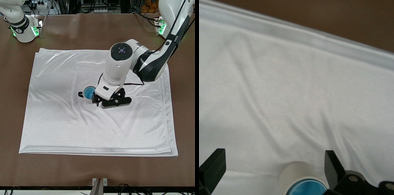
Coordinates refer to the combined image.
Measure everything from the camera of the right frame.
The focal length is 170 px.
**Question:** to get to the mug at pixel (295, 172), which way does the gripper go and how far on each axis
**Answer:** 2.9 cm right; 10.7 cm down; 15.8 cm forward

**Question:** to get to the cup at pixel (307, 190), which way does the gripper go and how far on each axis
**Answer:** 4.8 cm right; 11.9 cm down; 12.3 cm forward

